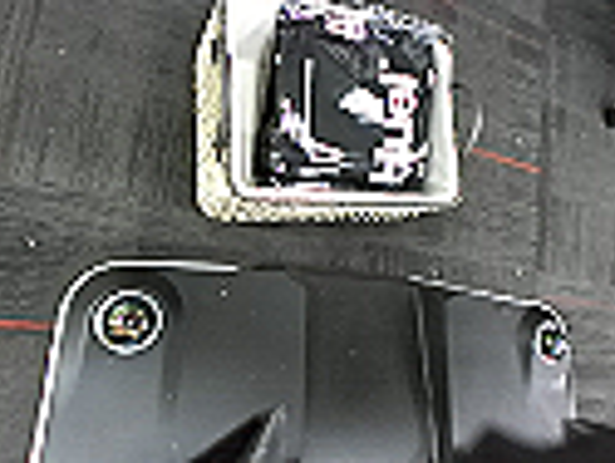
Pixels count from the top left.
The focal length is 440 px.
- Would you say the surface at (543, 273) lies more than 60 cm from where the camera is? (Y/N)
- Y
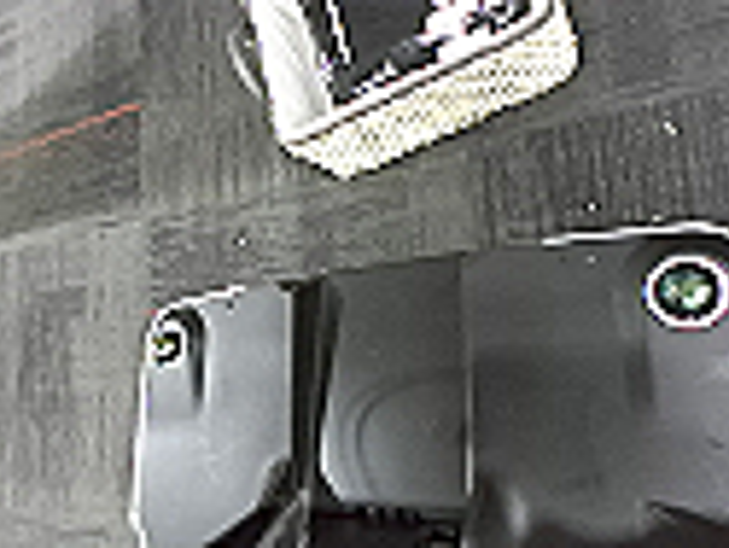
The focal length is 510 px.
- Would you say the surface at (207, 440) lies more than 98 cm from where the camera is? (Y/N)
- N
